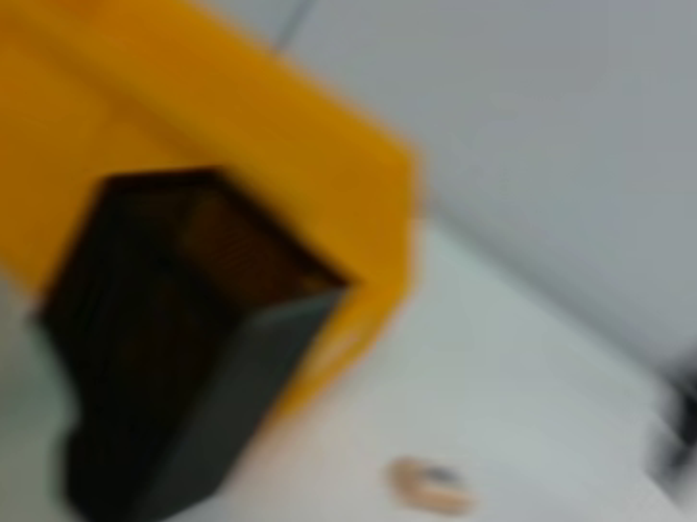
Query: Need depth of point (x=158, y=177) from the camera. (Unit: millimeters) Tell me briefly.
Result: Maybe 410 mm.
Query: what depth is point (x=659, y=428) at
(Unit: millimeters) Answer in a sentence.
Result: It's 781 mm away.
Query: Give an estimate of the distance between point (x=390, y=369) and point (x=450, y=267). (Unit: millimeters) Answer in a sentence.
Result: My estimate is 198 mm.
Query: Is point (x=390, y=369) nearer to the camera than point (x=686, y=154), or the other way round? Tell me briefly.
Result: Going with point (x=390, y=369).
Query: Say whether point (x=106, y=219) is located less than 200 mm from the camera that shot this. Reply YES or NO.
Result: NO
